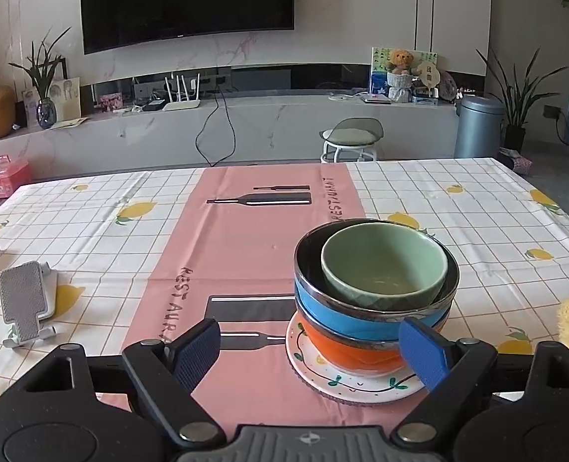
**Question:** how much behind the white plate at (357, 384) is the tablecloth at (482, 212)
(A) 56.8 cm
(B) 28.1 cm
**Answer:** (B) 28.1 cm

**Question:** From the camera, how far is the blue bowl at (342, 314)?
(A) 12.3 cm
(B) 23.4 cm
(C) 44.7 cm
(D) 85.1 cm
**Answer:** (B) 23.4 cm

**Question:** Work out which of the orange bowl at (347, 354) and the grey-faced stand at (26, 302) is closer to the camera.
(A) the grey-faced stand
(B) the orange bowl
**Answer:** (B) the orange bowl

